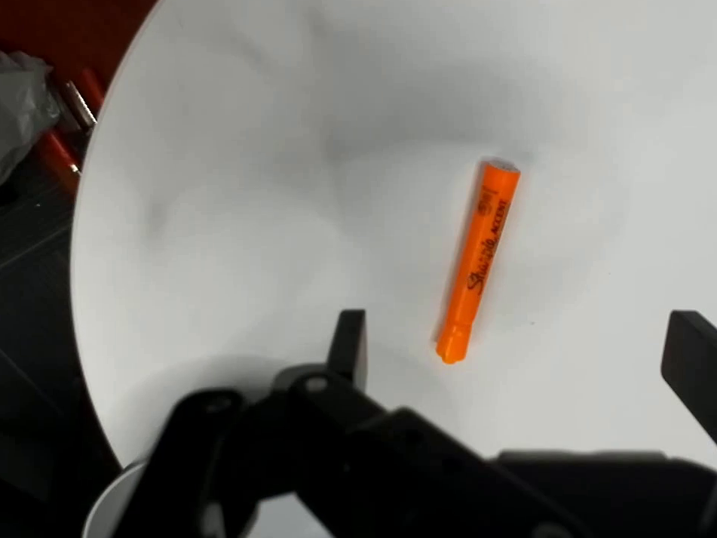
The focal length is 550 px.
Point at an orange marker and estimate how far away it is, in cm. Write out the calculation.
Pixel: (500, 174)
Edges: (451, 363), (503, 163)
Apparent size = √((503 - 451)² + (363 - 163)²) = 207 px
Physical size ≈ 11.5 cm
Distance from the camera = focal length · physical size / apparent size = 550 · 11.5 / 207 = 30.6 cm
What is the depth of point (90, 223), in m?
0.295
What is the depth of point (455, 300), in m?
0.302
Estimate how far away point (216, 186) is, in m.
0.291
